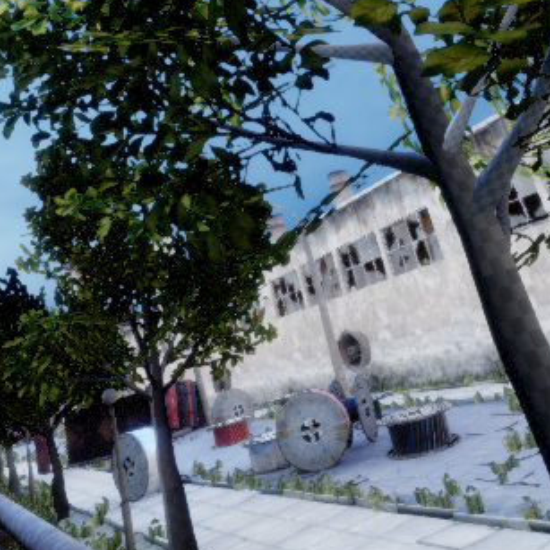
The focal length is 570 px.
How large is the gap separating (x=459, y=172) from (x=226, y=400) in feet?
95.4

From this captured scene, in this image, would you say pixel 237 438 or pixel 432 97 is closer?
pixel 432 97

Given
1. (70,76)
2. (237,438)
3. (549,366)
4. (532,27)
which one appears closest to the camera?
(532,27)

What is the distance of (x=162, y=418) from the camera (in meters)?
11.8

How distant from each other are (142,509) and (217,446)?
926 cm

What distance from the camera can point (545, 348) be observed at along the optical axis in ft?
10.5

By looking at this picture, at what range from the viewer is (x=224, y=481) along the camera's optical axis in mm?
19852

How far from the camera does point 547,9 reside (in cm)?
210

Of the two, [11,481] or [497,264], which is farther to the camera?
[11,481]

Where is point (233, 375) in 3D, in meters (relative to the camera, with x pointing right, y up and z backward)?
(-3.06, -7.18, -46.92)

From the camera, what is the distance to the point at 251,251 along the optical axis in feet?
41.3

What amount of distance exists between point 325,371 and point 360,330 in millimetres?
4788

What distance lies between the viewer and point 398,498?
11938mm

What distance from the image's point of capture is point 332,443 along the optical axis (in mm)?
17247

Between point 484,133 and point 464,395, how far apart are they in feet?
34.7

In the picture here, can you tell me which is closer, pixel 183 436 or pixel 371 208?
pixel 371 208

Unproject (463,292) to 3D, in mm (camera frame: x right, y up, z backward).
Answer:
(8390, -595, -25752)

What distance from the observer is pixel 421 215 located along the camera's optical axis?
30.9 m

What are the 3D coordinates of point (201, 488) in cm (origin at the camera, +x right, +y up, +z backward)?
(-223, -635, -1976)

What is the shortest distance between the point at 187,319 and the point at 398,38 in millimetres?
9141

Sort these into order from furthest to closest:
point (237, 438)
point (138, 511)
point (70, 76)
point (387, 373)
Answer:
1. point (387, 373)
2. point (237, 438)
3. point (138, 511)
4. point (70, 76)

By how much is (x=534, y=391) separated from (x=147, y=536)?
536 inches

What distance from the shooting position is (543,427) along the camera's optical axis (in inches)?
125
